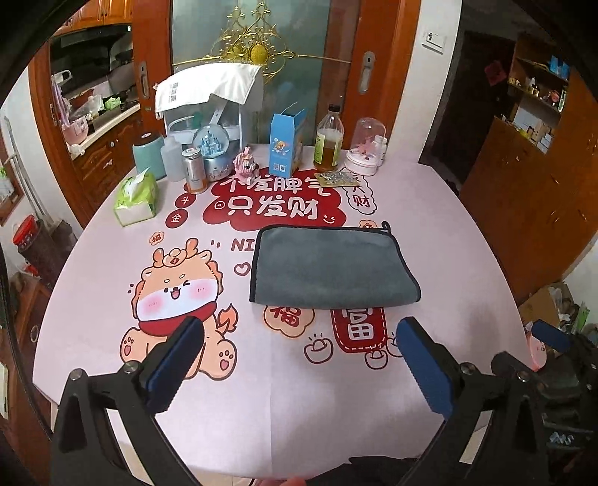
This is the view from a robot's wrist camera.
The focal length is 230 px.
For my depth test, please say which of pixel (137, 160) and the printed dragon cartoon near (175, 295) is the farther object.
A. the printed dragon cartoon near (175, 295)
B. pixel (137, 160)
B
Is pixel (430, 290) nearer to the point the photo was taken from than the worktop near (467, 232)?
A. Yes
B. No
A
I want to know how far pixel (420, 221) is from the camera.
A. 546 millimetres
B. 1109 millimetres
A
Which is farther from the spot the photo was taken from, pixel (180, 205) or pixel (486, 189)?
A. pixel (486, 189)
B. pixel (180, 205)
A
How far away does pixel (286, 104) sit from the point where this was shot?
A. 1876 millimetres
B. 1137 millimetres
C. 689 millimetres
C
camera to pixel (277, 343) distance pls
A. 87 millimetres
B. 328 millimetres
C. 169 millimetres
B
